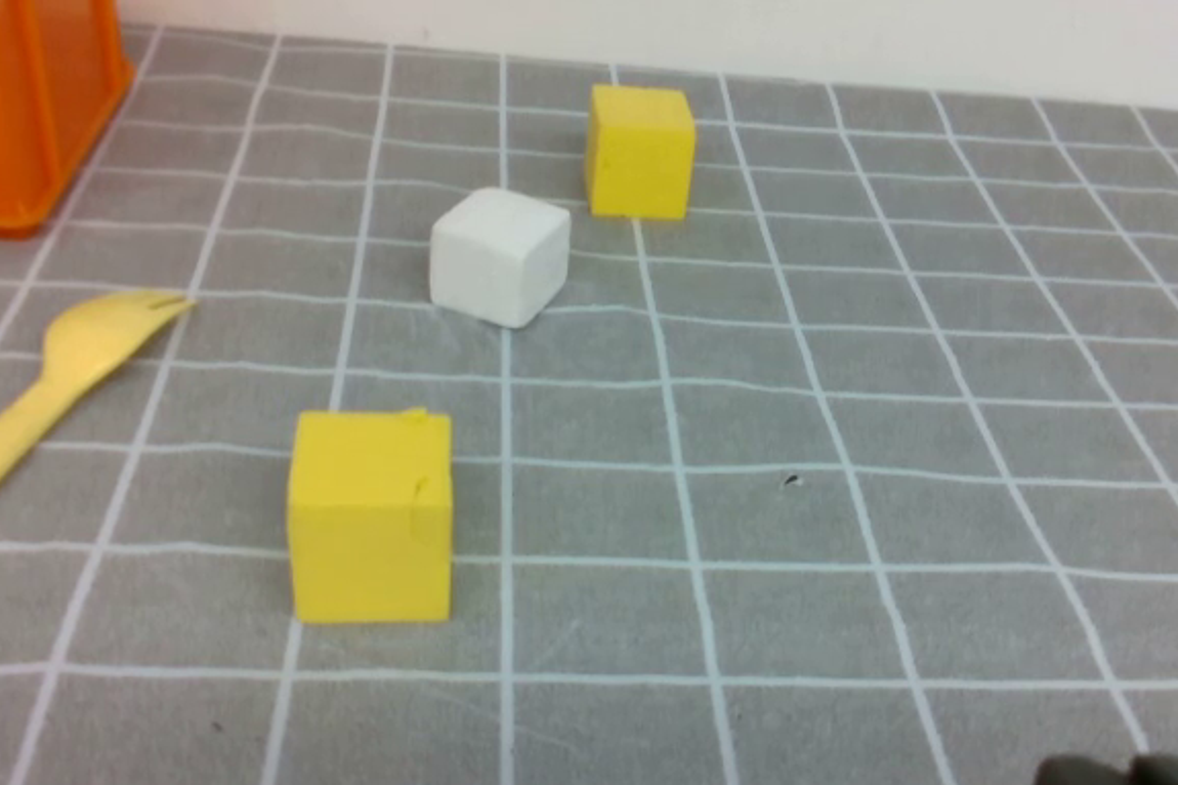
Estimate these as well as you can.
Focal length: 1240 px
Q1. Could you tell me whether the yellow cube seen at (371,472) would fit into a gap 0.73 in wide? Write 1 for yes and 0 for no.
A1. 0

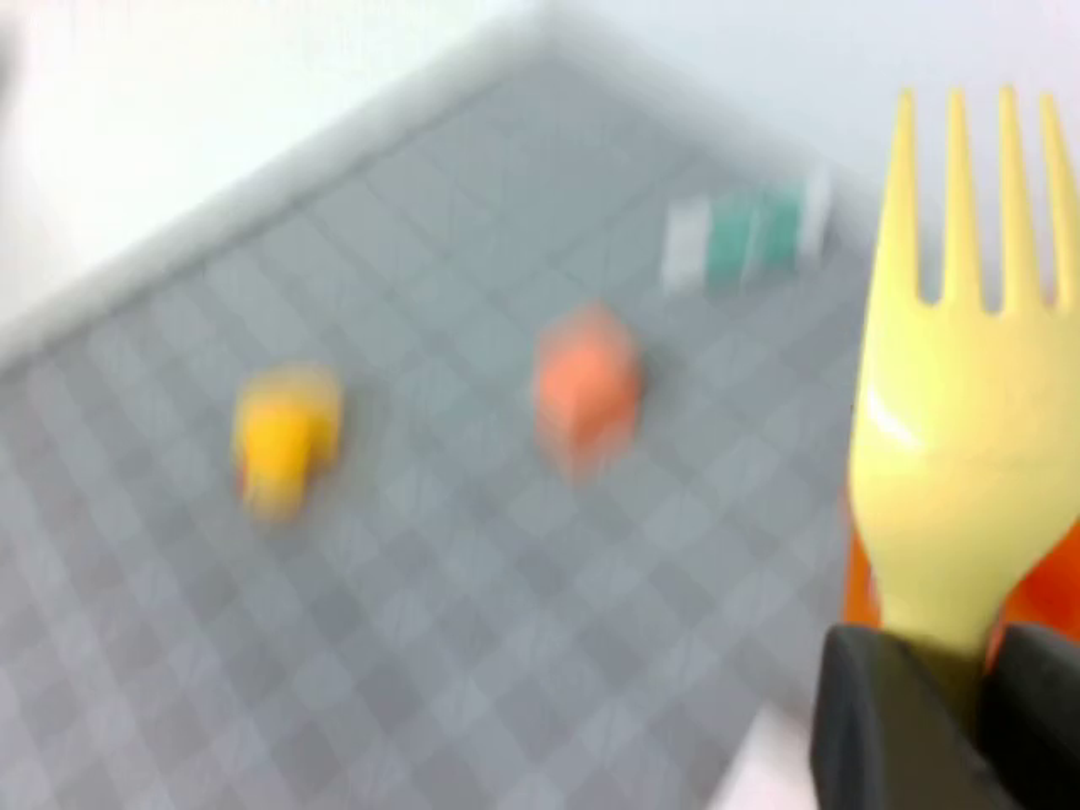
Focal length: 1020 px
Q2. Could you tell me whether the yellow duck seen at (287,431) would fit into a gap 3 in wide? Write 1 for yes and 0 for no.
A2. 1

